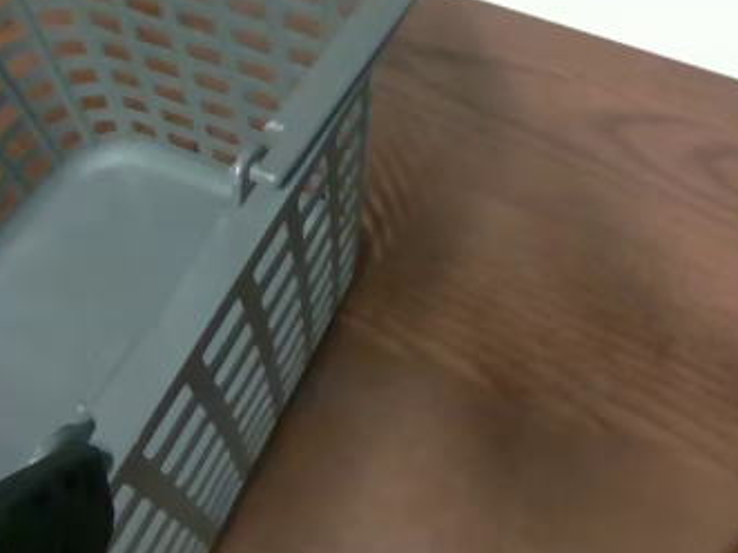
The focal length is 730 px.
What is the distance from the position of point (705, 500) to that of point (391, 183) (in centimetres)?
31.3

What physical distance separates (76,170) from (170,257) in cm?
10.4

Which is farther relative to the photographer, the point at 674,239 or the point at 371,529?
the point at 674,239

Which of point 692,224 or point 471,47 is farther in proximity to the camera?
point 471,47

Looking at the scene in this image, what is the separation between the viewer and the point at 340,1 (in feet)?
1.157

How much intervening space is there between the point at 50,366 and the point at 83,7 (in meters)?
0.228

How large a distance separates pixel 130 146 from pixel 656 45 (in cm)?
45.3

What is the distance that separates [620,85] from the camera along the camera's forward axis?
0.602 meters

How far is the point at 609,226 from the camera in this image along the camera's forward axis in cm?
53.4

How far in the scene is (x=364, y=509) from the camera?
45.1 centimetres

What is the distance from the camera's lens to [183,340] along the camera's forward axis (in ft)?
0.681

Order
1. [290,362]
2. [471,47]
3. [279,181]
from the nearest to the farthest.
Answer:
[279,181], [290,362], [471,47]

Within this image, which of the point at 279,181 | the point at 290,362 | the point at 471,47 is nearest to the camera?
the point at 279,181

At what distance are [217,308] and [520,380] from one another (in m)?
0.312

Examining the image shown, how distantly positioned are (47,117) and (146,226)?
0.098 meters

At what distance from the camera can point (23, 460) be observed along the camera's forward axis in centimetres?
46.9

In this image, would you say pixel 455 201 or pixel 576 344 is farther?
pixel 455 201

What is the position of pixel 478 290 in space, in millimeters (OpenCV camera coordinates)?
(79, 10, 517)

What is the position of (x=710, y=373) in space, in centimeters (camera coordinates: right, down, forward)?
(23.2, 6.6, 47.4)

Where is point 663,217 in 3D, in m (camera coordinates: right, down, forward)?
(0.227, -0.045, 0.536)

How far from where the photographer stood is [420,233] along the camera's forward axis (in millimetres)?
543

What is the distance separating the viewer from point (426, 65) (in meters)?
0.626

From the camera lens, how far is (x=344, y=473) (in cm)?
46.3
